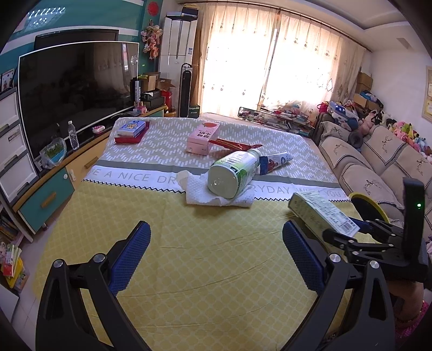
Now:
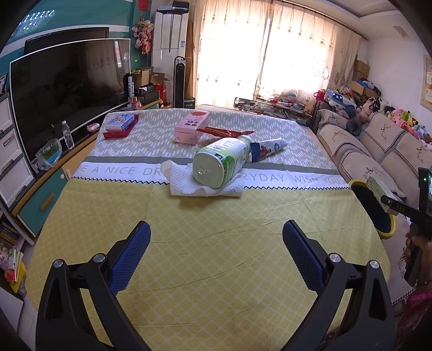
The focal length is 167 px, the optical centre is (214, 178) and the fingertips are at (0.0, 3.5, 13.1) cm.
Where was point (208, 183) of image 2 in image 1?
[222, 194]
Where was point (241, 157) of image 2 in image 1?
[252, 170]
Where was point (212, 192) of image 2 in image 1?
[225, 202]
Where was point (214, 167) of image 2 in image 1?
[229, 179]
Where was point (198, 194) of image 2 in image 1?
[212, 203]
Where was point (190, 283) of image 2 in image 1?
[206, 285]
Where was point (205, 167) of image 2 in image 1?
[220, 179]
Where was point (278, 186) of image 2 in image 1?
[284, 198]
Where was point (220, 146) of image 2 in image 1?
[234, 159]
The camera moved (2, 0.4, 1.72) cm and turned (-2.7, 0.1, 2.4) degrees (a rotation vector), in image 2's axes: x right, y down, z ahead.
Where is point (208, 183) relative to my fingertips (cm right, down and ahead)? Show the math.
Same point in image 1: (222, 194)
Lens distortion: small
Without the rotation = (222, 194) rotated by (2.7, -0.1, -2.4) degrees = (222, 186)
Shift in x = 222 - 208 = 14 px
Pixels from centre = 222 - 214 = 8 px
Depth = (focal length · move right - pixels from centre · move ahead) / shift = (167 · 2 - 8 · 1.72) / 14 = (334 - 13.76) / 14 = 320.24 / 14 = 22.9 cm
Right of the camera = (x - centre x) · depth / focal length = (208 - 214) · 22.9 / 167 = -0.8 cm
Down from the camera = (y - centre y) · depth / focal length = (183 - 178) · 22.9 / 167 = 0.7 cm
From the fingertips = (right, down, depth) - fingertips = (-0.8, 0.7, 22.9) - (0.0, 3.5, 13.1) = (-0.8, -2.8, 9.8) cm
Would the fingertips close on that exact spot? no
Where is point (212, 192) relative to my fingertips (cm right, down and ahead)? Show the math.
Same point in image 1: (225, 202)
Lens distortion: too large to triangulate
Depth by eye ≈ 22.2 cm
Right of the camera = (x - centre x) · depth / focal length = (212 - 214) · 22.2 / 167 = -0.3 cm
Down from the camera = (y - centre y) · depth / focal length = (192 - 178) · 22.2 / 167 = 1.9 cm
From the fingertips = (right, down, depth) - fingertips = (-0.3, 1.9, 22.2) - (0.0, 3.5, 13.1) = (-0.3, -1.6, 9.1) cm
Would the fingertips close on that exact spot? no
